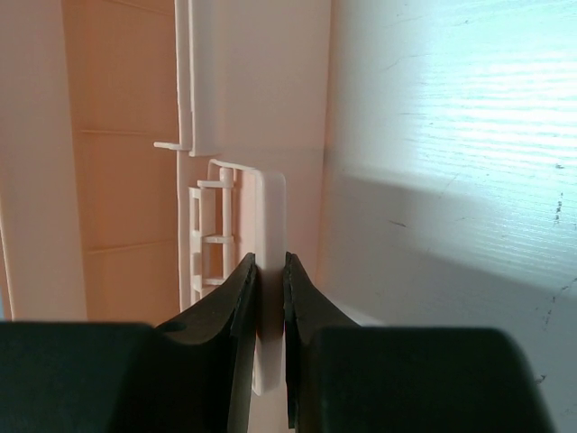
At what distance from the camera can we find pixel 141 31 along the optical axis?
21.8 centimetres

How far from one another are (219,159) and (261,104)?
0.121 feet

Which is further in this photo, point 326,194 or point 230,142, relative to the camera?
point 326,194

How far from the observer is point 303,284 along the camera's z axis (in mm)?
107

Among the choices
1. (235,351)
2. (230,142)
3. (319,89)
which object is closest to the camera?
(235,351)

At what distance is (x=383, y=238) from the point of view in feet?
0.686

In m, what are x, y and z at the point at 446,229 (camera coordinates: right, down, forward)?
(0.081, 0.004, 0.180)

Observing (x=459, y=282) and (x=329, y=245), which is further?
(x=329, y=245)

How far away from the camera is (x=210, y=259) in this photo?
152mm

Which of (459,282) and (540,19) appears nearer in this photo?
(540,19)

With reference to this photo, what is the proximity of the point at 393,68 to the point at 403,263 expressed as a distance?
0.108 metres

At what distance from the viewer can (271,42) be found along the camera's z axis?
167mm

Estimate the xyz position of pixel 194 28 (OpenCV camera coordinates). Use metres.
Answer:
(-0.035, -0.072, 0.131)

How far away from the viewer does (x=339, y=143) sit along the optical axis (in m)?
0.225

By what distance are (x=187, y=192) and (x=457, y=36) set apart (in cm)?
14.5

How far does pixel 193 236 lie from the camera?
0.149 metres

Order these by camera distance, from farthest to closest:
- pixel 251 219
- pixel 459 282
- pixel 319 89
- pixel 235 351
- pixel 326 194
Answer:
1. pixel 326 194
2. pixel 319 89
3. pixel 459 282
4. pixel 251 219
5. pixel 235 351

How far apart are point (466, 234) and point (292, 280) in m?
0.107

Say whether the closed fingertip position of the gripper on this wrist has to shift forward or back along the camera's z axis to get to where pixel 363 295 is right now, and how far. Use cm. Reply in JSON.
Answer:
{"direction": "forward", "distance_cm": 7.5}

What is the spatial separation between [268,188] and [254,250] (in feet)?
0.091

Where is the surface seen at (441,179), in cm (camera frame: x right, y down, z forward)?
(7.8, -2.2, 17.9)

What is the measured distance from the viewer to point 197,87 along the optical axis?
0.137 m

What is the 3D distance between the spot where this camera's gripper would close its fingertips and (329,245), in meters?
0.099

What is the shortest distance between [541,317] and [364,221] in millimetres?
101

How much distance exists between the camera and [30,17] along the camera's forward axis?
18.1 cm

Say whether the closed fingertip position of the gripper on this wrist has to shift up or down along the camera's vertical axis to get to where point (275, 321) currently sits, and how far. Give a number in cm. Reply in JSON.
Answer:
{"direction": "down", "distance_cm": 1.9}

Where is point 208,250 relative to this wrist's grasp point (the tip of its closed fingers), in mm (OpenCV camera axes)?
(-28, -4, 1)
